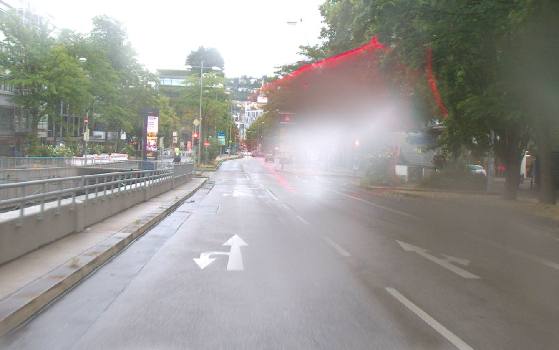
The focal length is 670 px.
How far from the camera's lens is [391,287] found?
27.3 feet

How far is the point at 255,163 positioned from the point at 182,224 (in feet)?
207

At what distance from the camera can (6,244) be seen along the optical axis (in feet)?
28.1

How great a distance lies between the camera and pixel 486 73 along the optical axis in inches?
1117

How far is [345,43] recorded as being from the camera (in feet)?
143

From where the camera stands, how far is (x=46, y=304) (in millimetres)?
6873

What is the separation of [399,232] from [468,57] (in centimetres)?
1576

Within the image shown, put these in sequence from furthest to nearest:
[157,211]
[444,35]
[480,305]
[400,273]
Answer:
[444,35] > [157,211] > [400,273] > [480,305]

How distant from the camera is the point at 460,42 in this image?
24931 mm

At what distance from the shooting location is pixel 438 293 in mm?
8047

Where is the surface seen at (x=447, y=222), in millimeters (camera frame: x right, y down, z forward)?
(4537, 1233, 18328)

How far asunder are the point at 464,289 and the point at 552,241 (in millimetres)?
6874

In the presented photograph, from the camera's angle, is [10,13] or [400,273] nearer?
[400,273]

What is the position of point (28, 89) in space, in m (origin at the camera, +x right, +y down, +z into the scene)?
(-27.55, -8.94, 73.49)

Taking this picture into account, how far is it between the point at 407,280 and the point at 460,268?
1672 mm

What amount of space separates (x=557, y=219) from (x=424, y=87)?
28618 mm

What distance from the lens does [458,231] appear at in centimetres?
1605

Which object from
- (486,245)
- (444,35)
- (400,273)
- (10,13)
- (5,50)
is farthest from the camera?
(5,50)

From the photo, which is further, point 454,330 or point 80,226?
point 80,226

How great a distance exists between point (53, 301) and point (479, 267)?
21.1ft

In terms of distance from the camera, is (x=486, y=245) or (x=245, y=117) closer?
(x=486, y=245)

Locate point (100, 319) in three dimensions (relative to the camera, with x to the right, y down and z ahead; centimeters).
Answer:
(-167, 128, 626)

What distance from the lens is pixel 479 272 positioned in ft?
32.5
